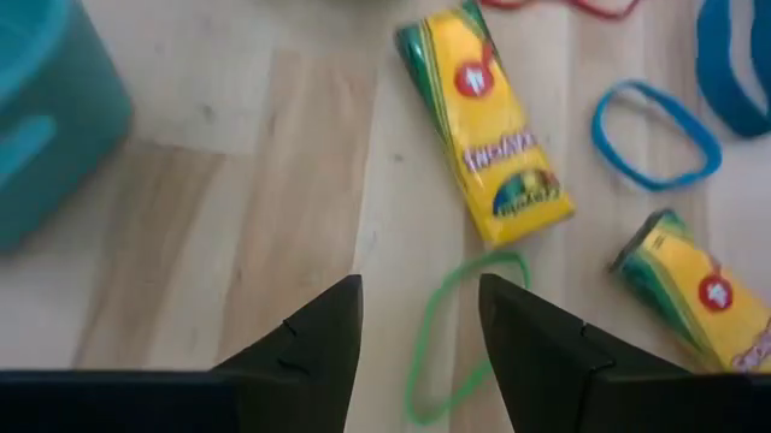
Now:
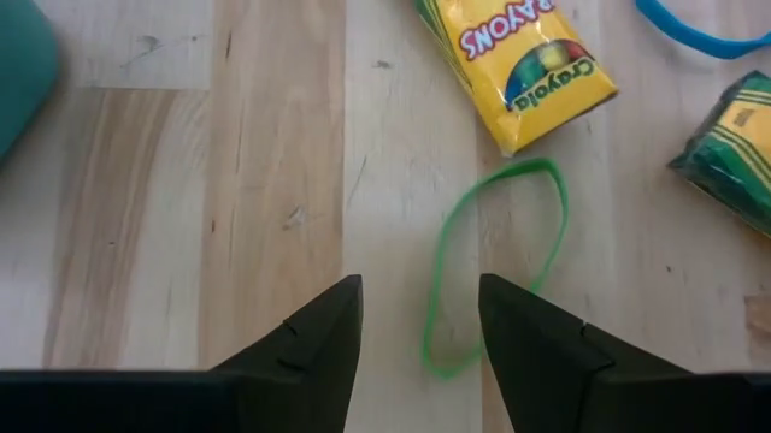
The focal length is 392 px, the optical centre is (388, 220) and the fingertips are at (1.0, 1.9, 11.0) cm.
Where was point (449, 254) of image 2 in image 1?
[434, 322]
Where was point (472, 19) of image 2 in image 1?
[475, 141]
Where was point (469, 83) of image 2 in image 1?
[465, 187]
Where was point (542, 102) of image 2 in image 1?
[520, 214]
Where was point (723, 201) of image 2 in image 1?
[640, 300]
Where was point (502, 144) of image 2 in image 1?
[486, 239]
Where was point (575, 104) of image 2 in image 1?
[543, 219]
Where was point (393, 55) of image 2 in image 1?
[407, 152]
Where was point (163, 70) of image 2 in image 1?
[214, 135]
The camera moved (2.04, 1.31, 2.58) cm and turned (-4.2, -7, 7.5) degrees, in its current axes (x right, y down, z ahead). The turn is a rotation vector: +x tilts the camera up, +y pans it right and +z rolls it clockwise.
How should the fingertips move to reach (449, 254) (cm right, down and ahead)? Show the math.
Same point in image 1: (434, 322)
Lens distortion: small
Without the rotation = (434, 322) rotated by (4.2, 7, -7.5) degrees = (494, 284)
Parallax in x = 494 - 449 = 45 px
Pixels from centre = 494 - 388 = 106 px
Depth = (focal length * move right - pixels from centre * move ahead) / parallax = (392 * 2.04 - 106 * 2.58) / 45 = (799.68 - 273.48) / 45 = 526.2 / 45 = 11.7 cm
Right of the camera = (x - centre x) * depth / focal length = (449 - 388) * 11.7 / 392 = 1.8 cm
Down from the camera = (y - centre y) * depth / focal length = (254 - 220) * 11.7 / 392 = 1.0 cm
Offset = (right, down, depth) - fingertips = (1.8, 1.0, 11.7) - (1.0, 1.9, 11.0) = (0.8, -0.9, 0.7) cm
Is that point where the fingertips would close? maybe
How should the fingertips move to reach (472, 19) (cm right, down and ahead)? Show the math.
Same point in image 1: (475, 141)
Lens distortion: small
Without the rotation = (475, 141) rotated by (4.2, 7, -7.5) degrees = (515, 93)
Parallax in y = 93 - 19 = 74 px
Pixels from centre = 93 - 220 = -127 px
Depth = (focal length * move down - pixels from centre * move ahead) / parallax = (392 * 1.31 - (-127) * 2.58) / 74 = (513.52 - (-327.66)) / 74 = 841.18 / 74 = 11.4 cm
Right of the camera = (x - centre x) * depth / focal length = (472 - 388) * 11.4 / 392 = 2.4 cm
Down from the camera = (y - centre y) * depth / focal length = (19 - 220) * 11.4 / 392 = -5.8 cm
Offset = (right, down, depth) - fingertips = (2.4, -5.8, 11.4) - (1.0, 1.9, 11.0) = (1.4, -7.7, 0.4) cm
Is that point where the fingertips would close? no
